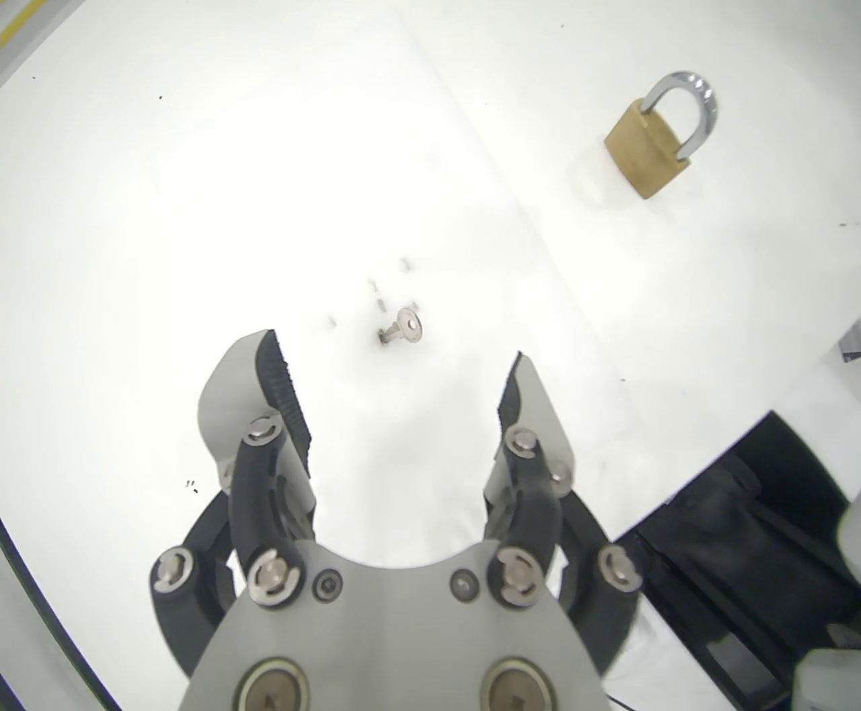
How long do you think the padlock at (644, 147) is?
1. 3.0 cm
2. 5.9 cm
2.
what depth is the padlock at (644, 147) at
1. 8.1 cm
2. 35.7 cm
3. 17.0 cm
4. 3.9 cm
3.
